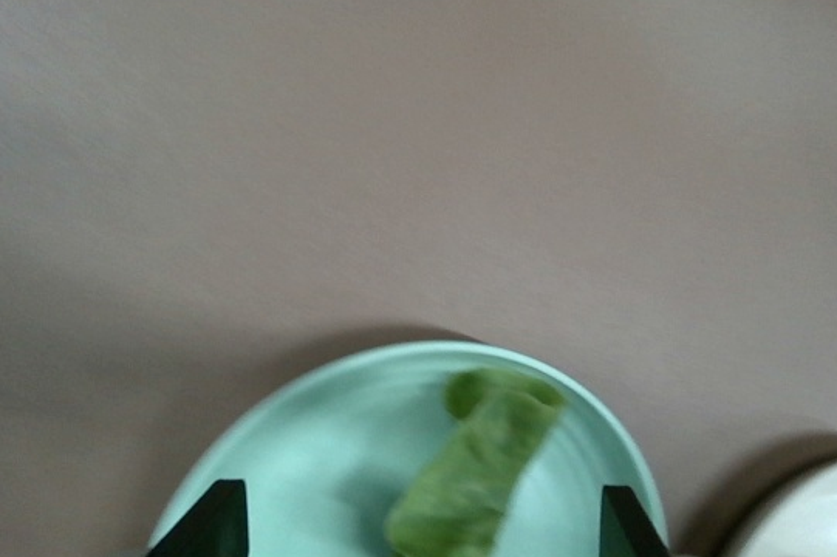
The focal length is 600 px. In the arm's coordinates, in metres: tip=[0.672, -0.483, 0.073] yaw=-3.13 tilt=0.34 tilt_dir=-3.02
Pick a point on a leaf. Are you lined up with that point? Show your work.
Leaf: pixel (466, 514)
Going straight down, the gripper lands at: (375, 441)
Error right in the image ≈ 0.031 m
Error up in the image ≈ -0.027 m
Image right, in the arm's axes = (cos(yaw), sin(yaw)) = (cos(-3.13), sin(-3.13)) = (-1.000, -0.012)
Image up, in the arm's axes = (-sin(yaw), cos(yaw)) = (0.012, -1.000)
Move = error right × image right + error up × image up = 0.031 × (-1.000, -0.012) + (-0.027) × (0.012, -1.000) = (-0.031, 0.027) m
New position = tip + move = (0.672, -0.483) + (-0.031, 0.027) = (0.641, -0.456) m
Length of the move = √((-0.031)² + 0.027²) = 0.041 m
Lined up (within 0.02 m)? 0.041 ≥ 0.02, so no
